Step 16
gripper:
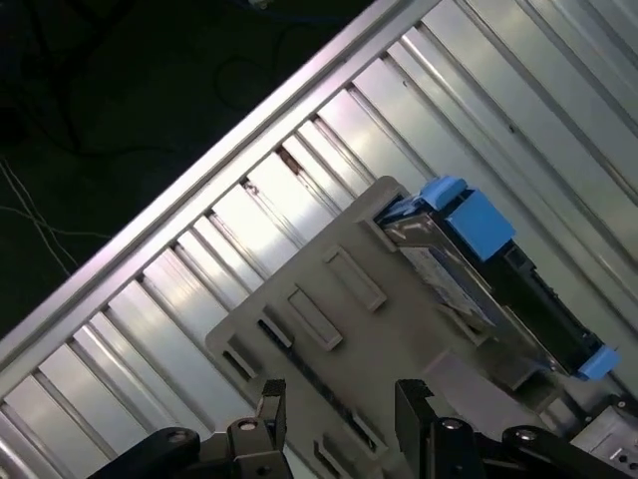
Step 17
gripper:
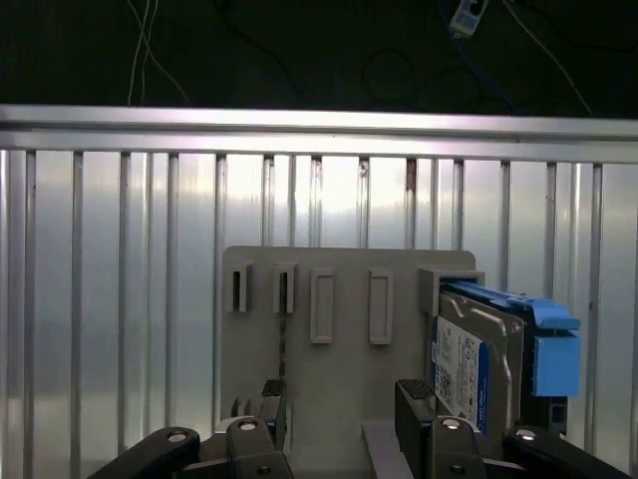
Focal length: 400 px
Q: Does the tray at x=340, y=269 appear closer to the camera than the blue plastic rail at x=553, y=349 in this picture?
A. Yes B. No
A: B
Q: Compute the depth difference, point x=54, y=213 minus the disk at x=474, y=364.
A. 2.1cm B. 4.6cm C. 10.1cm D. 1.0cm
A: C
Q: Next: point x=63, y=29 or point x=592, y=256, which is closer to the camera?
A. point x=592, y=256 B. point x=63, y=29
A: A
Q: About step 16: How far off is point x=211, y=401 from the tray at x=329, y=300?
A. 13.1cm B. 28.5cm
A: A
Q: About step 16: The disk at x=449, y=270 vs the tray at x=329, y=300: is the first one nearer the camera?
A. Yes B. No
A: A
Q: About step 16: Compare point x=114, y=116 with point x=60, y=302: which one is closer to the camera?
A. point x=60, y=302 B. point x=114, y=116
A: A
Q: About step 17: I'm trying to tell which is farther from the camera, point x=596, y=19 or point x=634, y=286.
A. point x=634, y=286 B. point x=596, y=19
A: B
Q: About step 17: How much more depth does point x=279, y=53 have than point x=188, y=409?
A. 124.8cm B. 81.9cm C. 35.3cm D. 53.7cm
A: B
